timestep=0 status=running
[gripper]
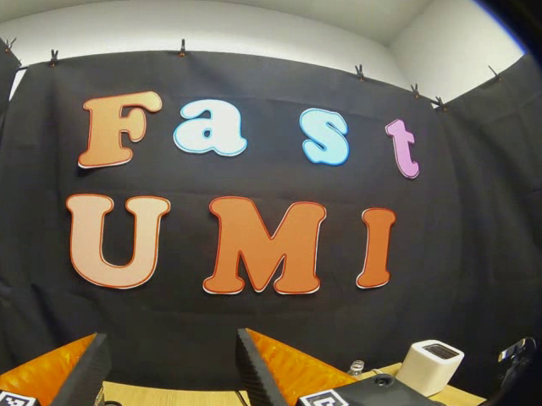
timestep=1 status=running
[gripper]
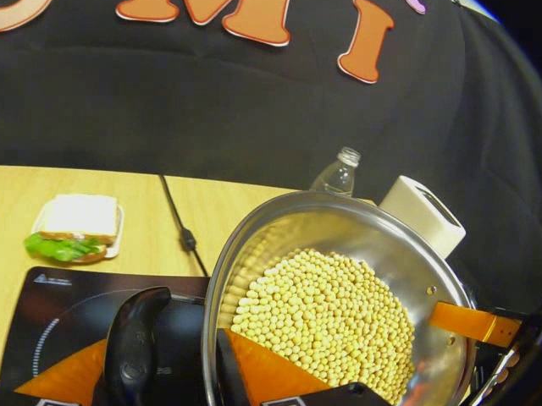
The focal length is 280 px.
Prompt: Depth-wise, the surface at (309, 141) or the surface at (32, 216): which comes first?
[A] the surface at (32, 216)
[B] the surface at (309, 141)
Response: [A] the surface at (32, 216)

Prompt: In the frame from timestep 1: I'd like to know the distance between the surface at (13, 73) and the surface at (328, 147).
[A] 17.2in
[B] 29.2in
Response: [B] 29.2in

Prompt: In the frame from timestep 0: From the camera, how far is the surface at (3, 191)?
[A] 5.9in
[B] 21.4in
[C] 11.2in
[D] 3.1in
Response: [B] 21.4in

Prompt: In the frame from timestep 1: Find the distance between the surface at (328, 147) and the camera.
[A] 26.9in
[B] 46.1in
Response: [A] 26.9in

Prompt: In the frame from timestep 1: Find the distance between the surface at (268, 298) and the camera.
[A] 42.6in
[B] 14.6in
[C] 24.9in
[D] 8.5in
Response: [D] 8.5in

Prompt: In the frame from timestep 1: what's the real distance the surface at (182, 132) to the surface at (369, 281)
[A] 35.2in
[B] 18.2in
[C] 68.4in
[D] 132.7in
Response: [B] 18.2in

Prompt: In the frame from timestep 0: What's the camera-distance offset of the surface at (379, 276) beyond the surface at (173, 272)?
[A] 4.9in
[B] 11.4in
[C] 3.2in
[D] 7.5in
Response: [D] 7.5in

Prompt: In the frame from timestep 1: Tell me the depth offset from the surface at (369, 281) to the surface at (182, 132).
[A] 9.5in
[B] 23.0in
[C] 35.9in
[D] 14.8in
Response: [A] 9.5in

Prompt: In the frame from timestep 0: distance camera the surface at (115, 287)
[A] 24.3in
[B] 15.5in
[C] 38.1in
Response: [A] 24.3in

